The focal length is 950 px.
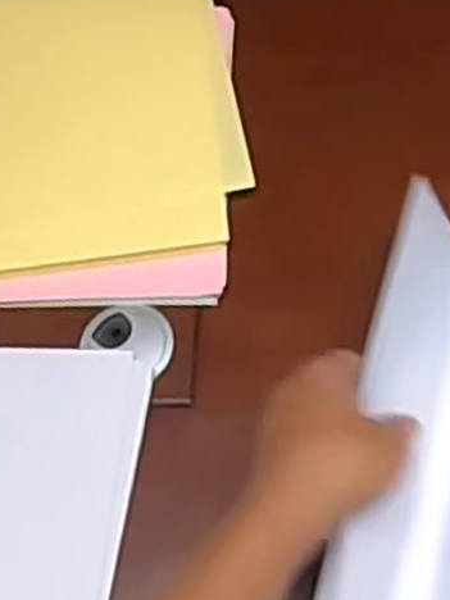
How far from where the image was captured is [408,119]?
0.681m

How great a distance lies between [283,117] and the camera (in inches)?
28.37

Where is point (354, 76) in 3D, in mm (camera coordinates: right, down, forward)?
(97, -168, 693)

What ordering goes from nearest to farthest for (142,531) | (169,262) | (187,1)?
1. (142,531)
2. (169,262)
3. (187,1)

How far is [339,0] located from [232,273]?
0.220 metres

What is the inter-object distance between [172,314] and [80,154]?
15.7 centimetres

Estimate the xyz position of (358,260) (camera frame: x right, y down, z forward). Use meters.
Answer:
(0.097, -0.029, 0.681)

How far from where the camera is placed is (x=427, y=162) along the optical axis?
67.5 cm

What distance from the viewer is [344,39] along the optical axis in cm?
69.2

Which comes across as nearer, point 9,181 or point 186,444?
point 186,444

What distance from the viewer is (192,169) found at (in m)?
0.728

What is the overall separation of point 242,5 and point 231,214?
0.212 m

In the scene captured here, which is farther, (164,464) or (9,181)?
(9,181)

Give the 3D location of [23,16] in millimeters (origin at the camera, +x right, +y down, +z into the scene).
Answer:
(-174, -247, 817)

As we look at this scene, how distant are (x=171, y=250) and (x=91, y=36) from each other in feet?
0.718

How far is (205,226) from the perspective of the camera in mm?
711

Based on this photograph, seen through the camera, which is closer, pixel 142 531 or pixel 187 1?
pixel 142 531

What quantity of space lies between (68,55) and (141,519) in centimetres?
38.9

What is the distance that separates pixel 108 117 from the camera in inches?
30.18

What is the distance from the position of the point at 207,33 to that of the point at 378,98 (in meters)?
0.183

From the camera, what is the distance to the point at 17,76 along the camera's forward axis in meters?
0.782

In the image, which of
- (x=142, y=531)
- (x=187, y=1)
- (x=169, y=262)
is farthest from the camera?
(x=187, y=1)

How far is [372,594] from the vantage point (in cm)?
50.6
